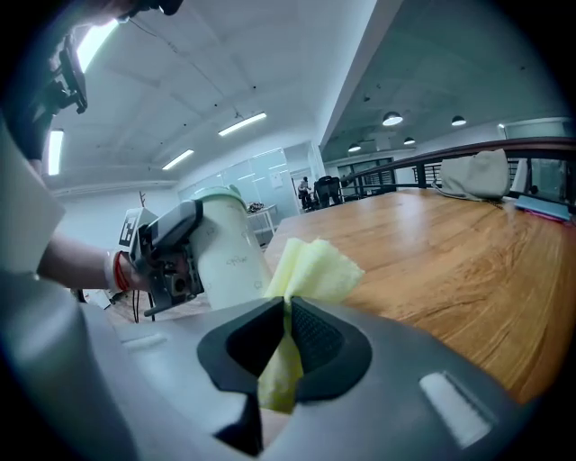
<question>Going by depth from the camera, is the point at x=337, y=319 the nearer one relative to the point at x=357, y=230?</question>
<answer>yes</answer>
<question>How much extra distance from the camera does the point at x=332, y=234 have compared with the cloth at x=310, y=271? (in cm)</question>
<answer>Roughly 28.9 centimetres.</answer>
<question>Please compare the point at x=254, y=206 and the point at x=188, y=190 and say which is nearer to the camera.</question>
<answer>The nearer one is the point at x=254, y=206.</answer>
